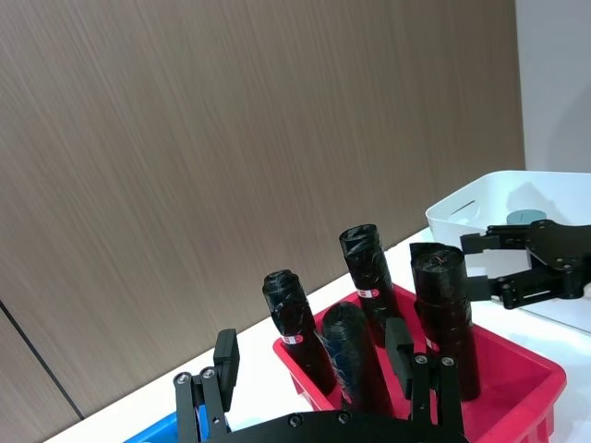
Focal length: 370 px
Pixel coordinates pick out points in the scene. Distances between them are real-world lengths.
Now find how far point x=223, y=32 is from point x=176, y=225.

The 3D distance between point x=176, y=225 and point x=223, y=32 comes to 28.2 cm.

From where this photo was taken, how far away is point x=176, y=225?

The photo places point x=176, y=225 at a depth of 53.0 cm.

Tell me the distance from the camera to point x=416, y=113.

Point x=416, y=113 lies at roughly 68.9 cm from the camera.

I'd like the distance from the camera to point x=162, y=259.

Looking through the camera, point x=162, y=259 is about 53.0 cm away.

